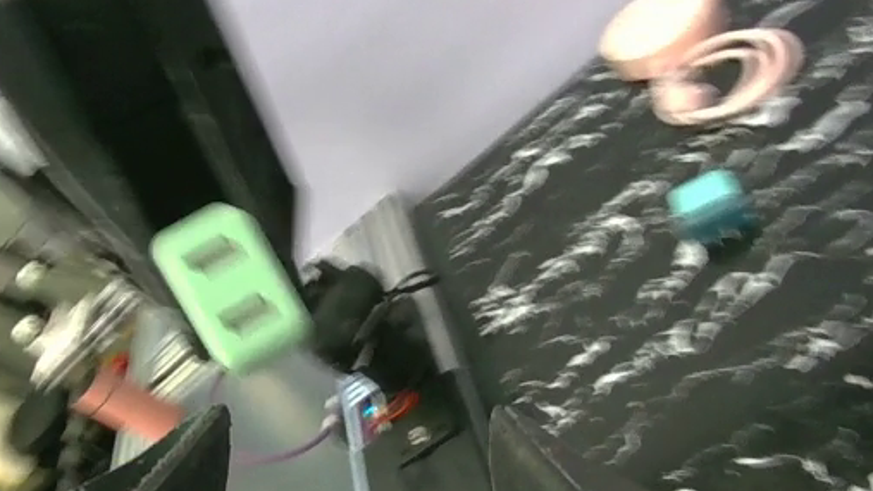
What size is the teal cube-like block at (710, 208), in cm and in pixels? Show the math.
Physical size ≈ 5.1 cm
Edges: (697, 176), (723, 238)
Apparent size = √((723 - 697)² + (238 - 176)²) = 67 px
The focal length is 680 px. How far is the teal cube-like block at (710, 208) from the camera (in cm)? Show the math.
Distance from the camera = focal length × physical size / apparent size = 680 × 5.1 / 67 = 51.8 cm
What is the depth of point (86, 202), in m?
0.20
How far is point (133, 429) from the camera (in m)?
0.93
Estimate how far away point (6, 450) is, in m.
2.12
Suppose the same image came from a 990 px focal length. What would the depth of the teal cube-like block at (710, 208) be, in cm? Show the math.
Distance from the camera = focal length × physical size / apparent size = 990 × 5.1 / 67 = 75.4 cm
